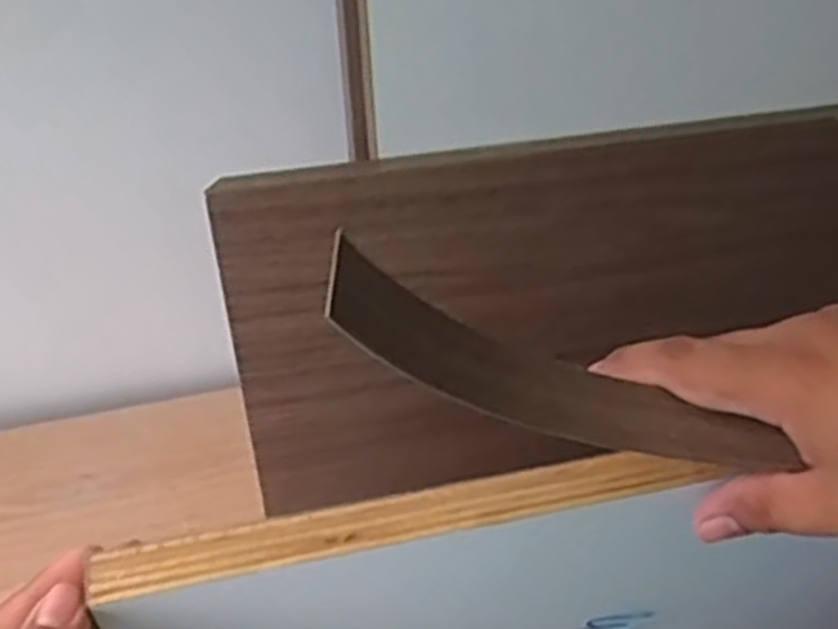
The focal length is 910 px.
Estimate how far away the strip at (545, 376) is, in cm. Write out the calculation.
Opposite edges: (333, 266), (795, 472)
Real span ≈ 16.8 cm
Apparent span = √((795 − 333)² + (472 − 266)²) = 506 px
Depth = focal length × real span / apparent span = 910 × 16.8 / 506 = 30.2 cm
